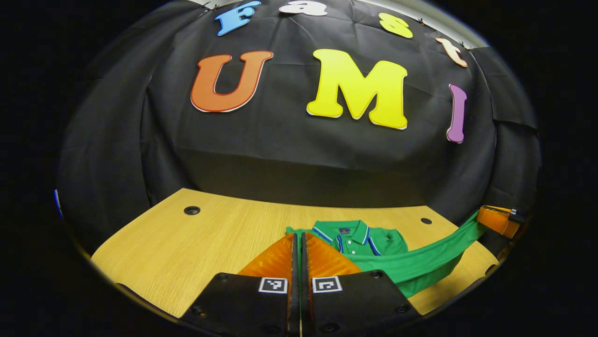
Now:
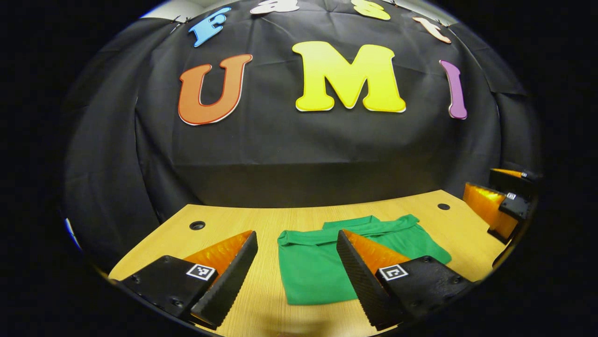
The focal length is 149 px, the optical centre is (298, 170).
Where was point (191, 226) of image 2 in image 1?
[186, 211]
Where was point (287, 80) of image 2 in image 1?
[302, 82]
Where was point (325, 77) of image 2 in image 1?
[338, 86]
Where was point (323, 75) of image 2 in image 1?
[338, 84]
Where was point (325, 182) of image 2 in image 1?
[320, 184]
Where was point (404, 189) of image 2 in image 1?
[392, 200]
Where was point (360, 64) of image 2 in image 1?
[373, 79]
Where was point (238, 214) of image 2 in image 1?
[232, 203]
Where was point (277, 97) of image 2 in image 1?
[290, 97]
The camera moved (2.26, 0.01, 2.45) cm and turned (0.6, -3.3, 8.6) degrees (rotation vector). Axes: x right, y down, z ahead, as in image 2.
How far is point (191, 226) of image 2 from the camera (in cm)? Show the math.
Match in image 1: (186, 211)
Lens distortion: too large to triangulate
Estimated depth ~ 32.6 cm
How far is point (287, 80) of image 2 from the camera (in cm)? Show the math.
Match in image 1: (302, 82)
Lens distortion: too large to triangulate
Estimated depth ~ 34.1 cm
